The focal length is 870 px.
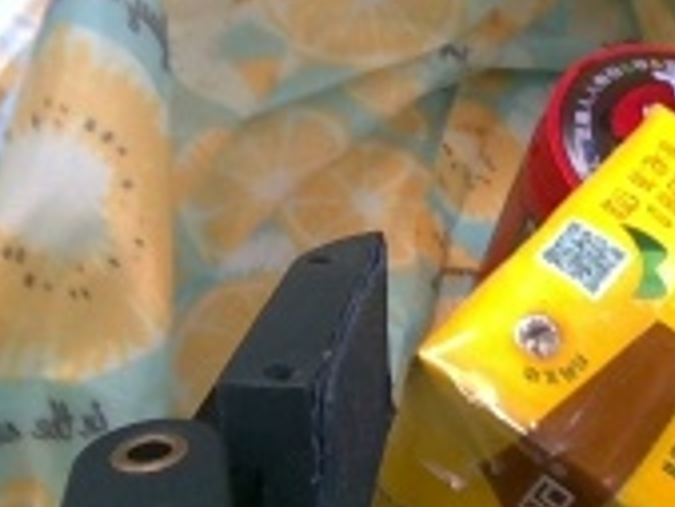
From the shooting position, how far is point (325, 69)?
0.222 metres

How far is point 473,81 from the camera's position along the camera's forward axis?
10.41 inches

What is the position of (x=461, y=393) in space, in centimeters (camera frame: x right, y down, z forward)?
(1.4, 1.6, 9.9)

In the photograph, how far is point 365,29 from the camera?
0.217 metres

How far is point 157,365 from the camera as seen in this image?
0.384 ft

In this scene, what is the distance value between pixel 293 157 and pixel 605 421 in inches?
5.86

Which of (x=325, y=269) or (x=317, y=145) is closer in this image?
(x=325, y=269)

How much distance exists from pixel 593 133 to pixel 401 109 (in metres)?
0.084

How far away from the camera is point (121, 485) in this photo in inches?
2.73

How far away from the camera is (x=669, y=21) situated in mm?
256

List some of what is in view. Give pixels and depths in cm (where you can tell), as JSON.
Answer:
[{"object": "yellow carton", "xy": [589, 393], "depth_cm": 9.9}, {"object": "red can", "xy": [649, 93]}]

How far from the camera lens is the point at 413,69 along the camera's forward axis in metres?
0.240

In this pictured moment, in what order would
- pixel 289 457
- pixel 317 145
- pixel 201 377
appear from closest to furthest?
pixel 289 457 → pixel 201 377 → pixel 317 145

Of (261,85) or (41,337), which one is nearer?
(41,337)

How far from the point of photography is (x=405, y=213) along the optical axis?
0.783 ft

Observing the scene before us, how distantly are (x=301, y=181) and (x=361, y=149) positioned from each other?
0.020 m

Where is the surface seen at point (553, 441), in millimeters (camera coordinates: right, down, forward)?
(25, 21, 95)
